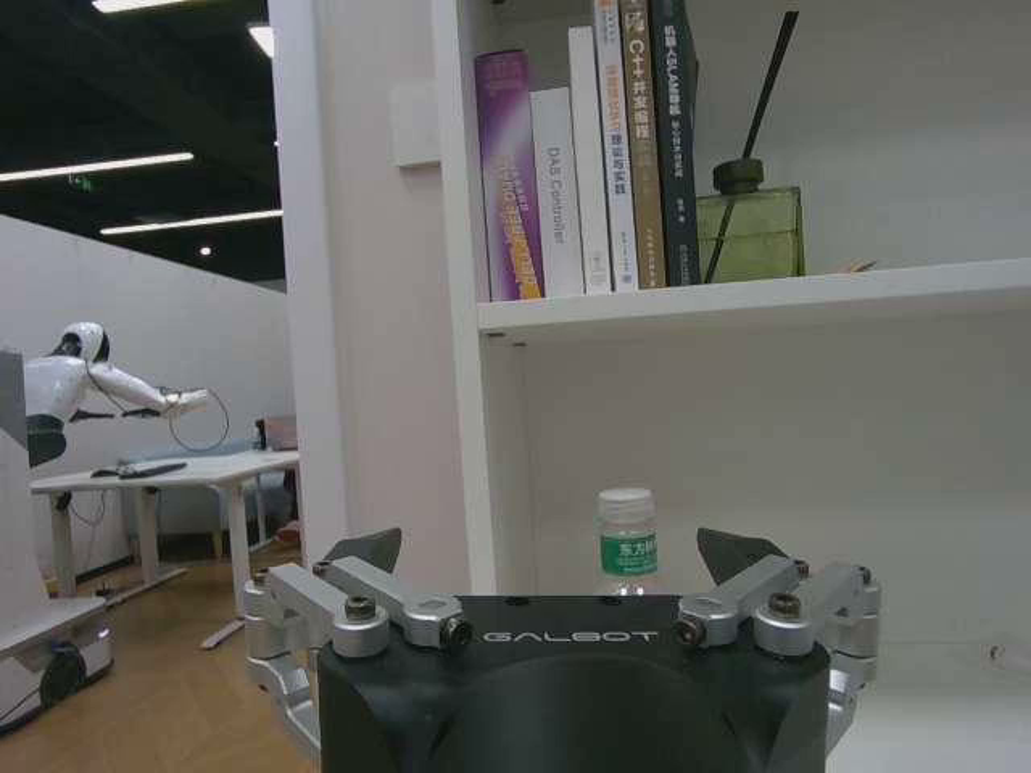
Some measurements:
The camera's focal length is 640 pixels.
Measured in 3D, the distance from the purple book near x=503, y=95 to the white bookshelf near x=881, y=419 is 47.6 centimetres.
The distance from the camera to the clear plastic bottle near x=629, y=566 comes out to 44.8 centimetres.
